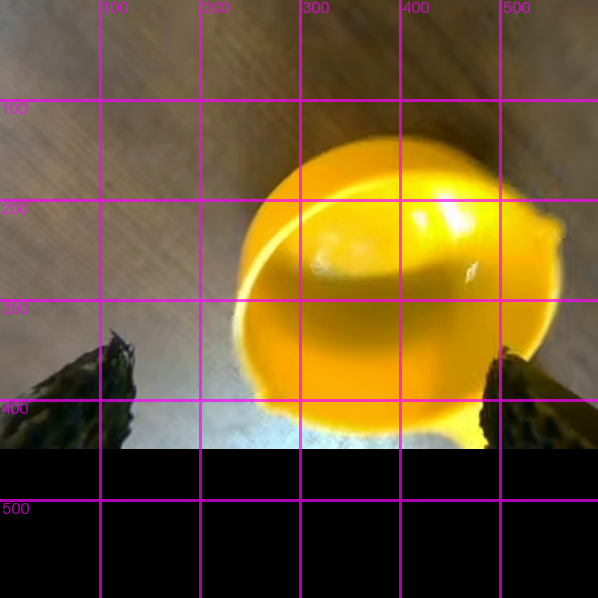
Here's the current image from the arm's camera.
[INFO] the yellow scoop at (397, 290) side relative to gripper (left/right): Right.
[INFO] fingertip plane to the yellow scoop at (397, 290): 3.6 centimeters.
